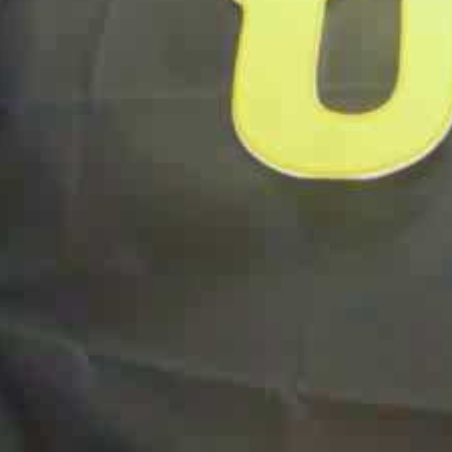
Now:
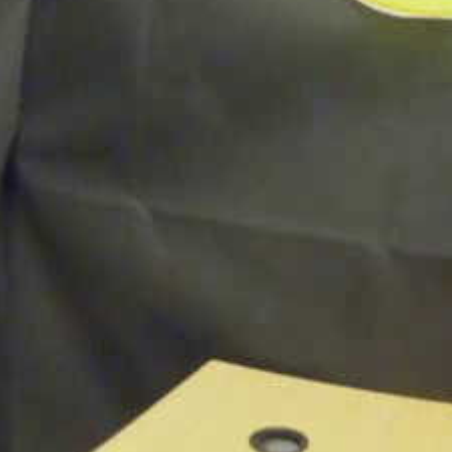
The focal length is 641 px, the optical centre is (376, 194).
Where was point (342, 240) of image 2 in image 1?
[257, 383]
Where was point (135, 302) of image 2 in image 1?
[79, 432]
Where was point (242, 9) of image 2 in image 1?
[159, 163]
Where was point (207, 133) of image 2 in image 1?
[133, 281]
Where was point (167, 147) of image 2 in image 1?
[99, 293]
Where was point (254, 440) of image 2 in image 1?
out of view
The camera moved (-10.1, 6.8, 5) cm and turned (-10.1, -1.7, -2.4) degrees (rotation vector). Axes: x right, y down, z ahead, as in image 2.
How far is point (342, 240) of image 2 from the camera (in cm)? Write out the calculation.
Same point in image 1: (257, 383)
Lens distortion: too large to triangulate
Depth by eye ≈ 81.1 cm
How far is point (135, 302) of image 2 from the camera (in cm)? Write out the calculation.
Same point in image 1: (79, 432)
Lens distortion: too large to triangulate
Depth by eye ≈ 92.8 cm
